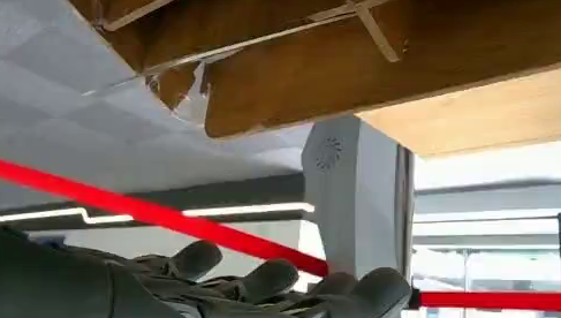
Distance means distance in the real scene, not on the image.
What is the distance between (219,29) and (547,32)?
110 mm

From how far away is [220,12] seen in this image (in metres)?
0.19

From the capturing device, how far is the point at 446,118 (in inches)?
20.38

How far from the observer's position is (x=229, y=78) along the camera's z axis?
226mm

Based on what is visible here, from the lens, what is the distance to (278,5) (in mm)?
170

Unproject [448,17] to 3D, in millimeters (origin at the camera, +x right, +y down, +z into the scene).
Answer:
(54, -45, 160)

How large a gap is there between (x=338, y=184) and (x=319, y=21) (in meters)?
1.23

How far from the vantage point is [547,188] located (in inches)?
123.72

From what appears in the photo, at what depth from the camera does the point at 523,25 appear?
142 millimetres

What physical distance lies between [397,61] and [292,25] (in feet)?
0.12

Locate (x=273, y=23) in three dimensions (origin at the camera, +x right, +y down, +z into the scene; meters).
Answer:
(-0.002, -0.046, 0.168)

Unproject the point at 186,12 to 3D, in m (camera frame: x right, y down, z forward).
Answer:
(-0.040, -0.062, 0.208)

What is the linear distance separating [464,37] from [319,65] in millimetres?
56

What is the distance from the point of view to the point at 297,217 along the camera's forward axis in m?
3.50

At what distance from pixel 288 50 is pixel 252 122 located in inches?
1.33

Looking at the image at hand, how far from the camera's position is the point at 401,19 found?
164mm

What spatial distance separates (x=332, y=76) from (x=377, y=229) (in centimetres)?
122.0

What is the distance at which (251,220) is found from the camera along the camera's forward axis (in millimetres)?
3766
